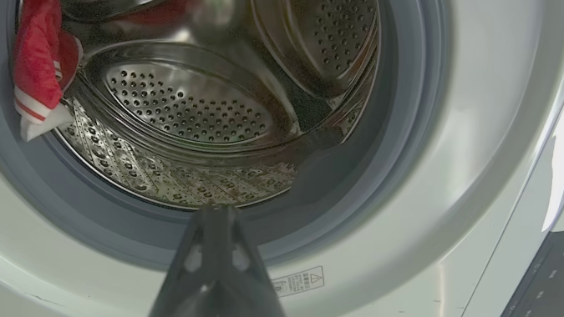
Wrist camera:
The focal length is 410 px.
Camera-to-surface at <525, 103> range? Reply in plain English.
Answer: 12.1 inches from the camera.
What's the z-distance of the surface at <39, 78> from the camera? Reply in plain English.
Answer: The surface at <39, 78> sits about 12.1 inches away.
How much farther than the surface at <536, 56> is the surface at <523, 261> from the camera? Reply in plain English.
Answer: Roughly 3.2 inches.
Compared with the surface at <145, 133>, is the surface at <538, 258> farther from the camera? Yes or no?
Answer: No
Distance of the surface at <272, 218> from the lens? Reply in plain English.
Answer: Maybe 15.4 inches.
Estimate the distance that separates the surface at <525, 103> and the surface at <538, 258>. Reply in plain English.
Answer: That's roughly 6.0 inches.
